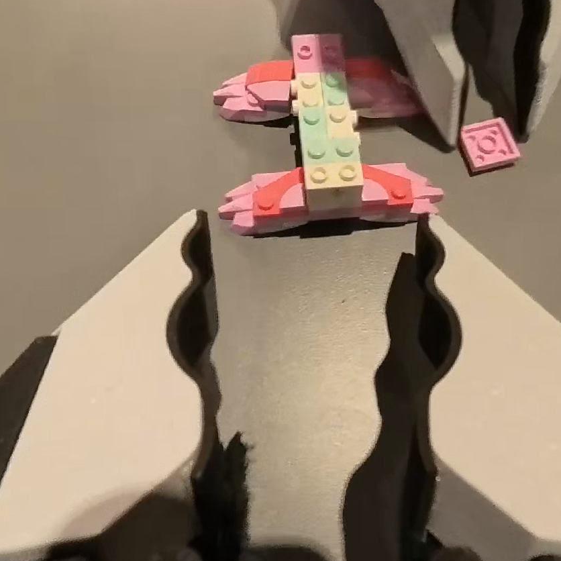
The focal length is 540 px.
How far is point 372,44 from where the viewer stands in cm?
19.6

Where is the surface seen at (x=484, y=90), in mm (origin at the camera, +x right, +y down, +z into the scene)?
(73, -67, 186)

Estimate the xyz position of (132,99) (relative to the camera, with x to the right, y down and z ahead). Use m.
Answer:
(-0.051, -0.064, 0.194)

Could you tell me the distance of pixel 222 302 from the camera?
6.52 inches

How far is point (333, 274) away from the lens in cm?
16.6

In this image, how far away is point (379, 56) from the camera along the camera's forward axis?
0.19m

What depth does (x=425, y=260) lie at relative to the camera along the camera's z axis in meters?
0.13

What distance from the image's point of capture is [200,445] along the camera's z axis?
75mm

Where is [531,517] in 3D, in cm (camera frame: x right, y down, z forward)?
(3.1, 2.8, 6.3)

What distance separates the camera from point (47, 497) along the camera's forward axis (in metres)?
0.07

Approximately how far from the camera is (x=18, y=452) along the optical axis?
0.07 metres

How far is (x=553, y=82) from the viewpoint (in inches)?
6.50
